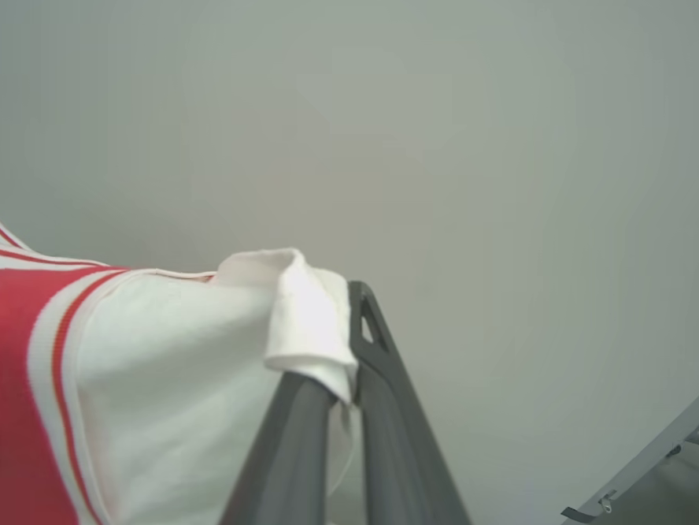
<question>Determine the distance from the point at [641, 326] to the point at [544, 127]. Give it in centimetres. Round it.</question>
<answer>25</answer>
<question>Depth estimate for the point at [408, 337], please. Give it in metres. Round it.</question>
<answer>0.51</answer>
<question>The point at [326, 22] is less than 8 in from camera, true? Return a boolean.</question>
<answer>false</answer>
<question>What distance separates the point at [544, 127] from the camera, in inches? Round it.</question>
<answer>14</answer>
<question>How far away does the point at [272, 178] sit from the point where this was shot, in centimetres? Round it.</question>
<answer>46</answer>
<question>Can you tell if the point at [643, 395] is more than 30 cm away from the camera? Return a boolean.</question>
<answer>true</answer>
